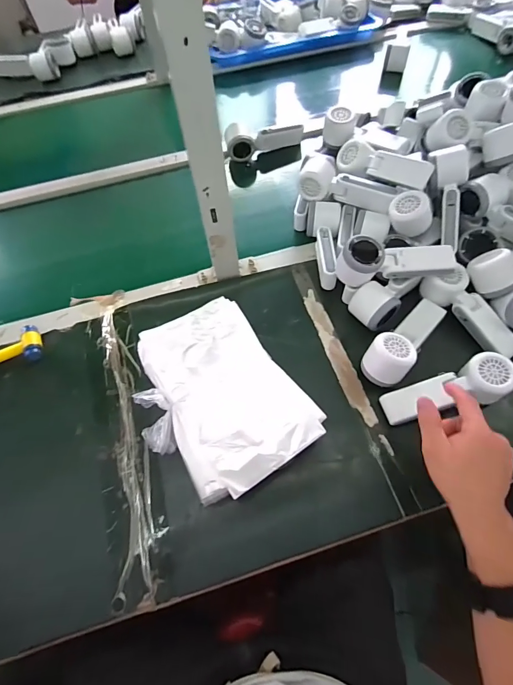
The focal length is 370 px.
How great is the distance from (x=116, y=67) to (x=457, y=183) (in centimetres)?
103.4

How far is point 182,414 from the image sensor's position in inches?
17.92

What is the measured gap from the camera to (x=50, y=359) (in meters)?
0.56

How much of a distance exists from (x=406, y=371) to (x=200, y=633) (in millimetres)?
534

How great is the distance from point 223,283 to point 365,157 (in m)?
0.32

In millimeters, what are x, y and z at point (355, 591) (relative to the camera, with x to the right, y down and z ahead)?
(156, 391, 579)

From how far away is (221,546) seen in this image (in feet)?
1.42

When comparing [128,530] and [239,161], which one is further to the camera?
[239,161]

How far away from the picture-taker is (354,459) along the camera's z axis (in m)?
0.47

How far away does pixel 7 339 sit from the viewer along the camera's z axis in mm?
584

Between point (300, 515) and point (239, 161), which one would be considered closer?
point (300, 515)

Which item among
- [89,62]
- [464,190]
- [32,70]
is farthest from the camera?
[89,62]

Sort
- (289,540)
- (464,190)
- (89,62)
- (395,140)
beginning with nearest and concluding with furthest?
(289,540)
(464,190)
(395,140)
(89,62)

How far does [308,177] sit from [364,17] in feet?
2.38

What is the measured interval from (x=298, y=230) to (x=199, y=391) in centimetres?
36.7

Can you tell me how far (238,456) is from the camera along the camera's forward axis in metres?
0.43

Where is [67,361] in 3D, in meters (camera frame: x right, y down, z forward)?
(-0.286, 0.028, 0.560)

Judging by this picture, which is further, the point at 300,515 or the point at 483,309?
the point at 483,309

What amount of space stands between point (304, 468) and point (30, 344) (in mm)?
440

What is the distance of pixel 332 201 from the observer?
64.2 centimetres

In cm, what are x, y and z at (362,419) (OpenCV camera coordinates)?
(14.3, 10.4, 49.7)

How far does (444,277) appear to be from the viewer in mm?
543

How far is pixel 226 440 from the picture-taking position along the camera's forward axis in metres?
0.44
